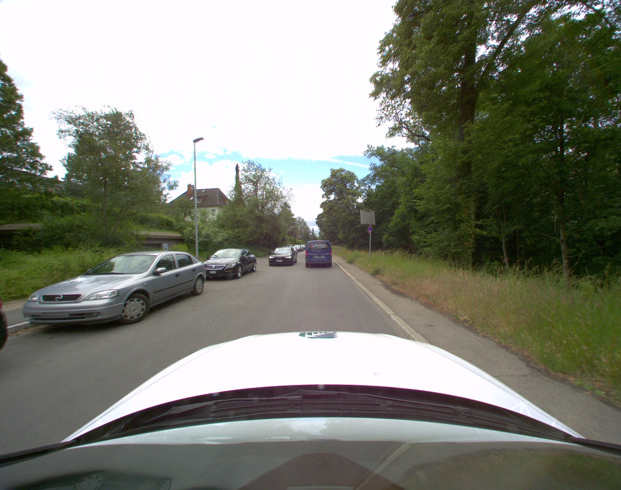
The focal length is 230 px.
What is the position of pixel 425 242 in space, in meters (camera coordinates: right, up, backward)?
(4.45, 0.03, -9.39)

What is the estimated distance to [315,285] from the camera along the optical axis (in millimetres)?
8865

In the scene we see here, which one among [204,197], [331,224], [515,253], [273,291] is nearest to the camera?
[273,291]

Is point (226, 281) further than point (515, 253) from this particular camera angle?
No

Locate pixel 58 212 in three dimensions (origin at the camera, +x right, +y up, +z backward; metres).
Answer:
(-18.72, 2.26, -16.96)

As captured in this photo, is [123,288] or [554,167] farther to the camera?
[554,167]

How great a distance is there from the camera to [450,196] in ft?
29.2

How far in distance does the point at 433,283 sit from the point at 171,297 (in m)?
6.84

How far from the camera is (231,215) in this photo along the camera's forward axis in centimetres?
3303

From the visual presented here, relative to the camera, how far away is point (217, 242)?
28.5 m

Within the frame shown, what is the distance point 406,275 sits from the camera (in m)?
7.78

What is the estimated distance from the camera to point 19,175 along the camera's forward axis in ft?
38.5

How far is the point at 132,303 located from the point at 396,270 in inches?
321

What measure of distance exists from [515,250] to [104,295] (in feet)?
75.0

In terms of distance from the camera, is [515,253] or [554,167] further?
[515,253]

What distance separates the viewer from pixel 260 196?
29993 millimetres

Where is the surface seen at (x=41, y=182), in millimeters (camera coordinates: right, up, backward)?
(-14313, 3174, -12179)

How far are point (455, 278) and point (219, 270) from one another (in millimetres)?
8954

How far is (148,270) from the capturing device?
5308 millimetres

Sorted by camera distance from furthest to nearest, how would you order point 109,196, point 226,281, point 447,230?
point 109,196 > point 226,281 > point 447,230

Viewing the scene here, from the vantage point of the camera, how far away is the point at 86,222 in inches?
530

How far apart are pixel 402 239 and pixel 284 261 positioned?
20.7 m

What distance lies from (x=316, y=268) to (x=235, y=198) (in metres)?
24.0
